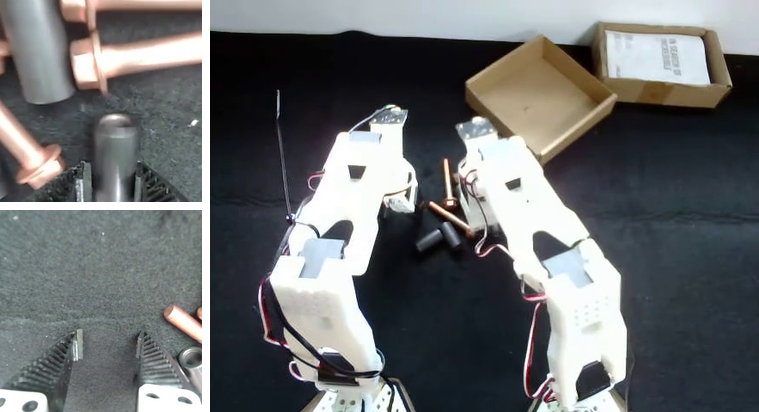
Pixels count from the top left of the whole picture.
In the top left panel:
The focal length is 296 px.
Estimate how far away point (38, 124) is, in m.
0.128
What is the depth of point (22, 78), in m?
0.105
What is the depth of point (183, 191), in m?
0.142
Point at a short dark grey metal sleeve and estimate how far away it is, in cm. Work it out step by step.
Pixel: (114, 150)
Opposite edges: (93, 161), (137, 161)
Apparent size = 137 - 93 = 44 px
Actual size ≈ 1.8 cm
Distance = focal length * actual size / apparent size = 296 * 1.8 / 44 = 12.1 cm
